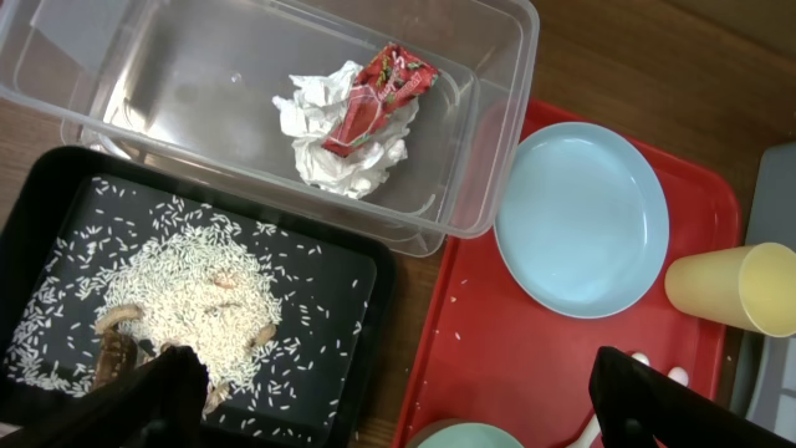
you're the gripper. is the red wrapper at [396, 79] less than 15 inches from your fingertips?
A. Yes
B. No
A.
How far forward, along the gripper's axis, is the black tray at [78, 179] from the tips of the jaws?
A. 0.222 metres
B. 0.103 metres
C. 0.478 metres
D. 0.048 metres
A.
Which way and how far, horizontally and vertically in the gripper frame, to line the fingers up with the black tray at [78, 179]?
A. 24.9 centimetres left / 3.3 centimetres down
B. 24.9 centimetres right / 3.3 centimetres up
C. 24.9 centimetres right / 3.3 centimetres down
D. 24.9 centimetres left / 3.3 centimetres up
A.
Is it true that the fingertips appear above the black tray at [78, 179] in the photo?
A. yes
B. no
B.
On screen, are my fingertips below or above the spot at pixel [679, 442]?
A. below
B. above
B.
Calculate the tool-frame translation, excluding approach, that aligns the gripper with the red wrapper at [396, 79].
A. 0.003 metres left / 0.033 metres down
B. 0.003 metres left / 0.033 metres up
B.
